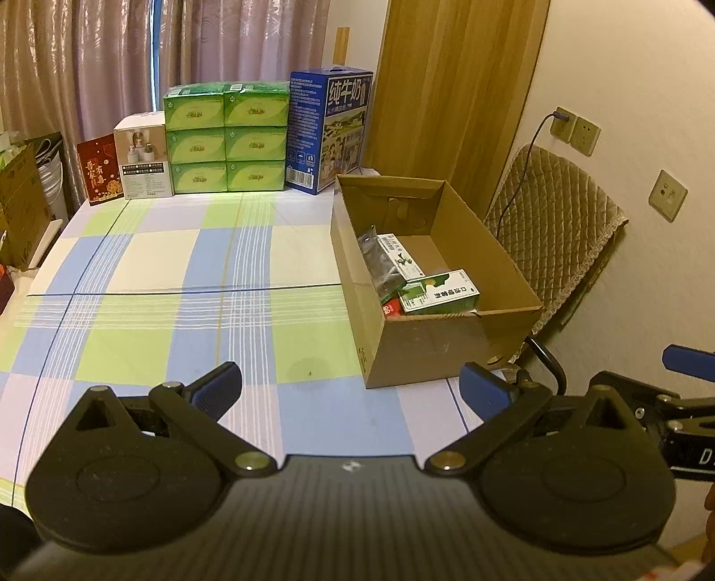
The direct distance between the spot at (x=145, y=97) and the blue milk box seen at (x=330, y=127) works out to 45.7 inches.
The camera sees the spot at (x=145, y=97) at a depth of 45.1 inches.
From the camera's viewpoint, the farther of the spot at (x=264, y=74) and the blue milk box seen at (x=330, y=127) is the spot at (x=264, y=74).
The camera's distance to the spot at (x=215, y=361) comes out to 15.3 inches.
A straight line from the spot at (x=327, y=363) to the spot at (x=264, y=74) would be 54.4 inches long.
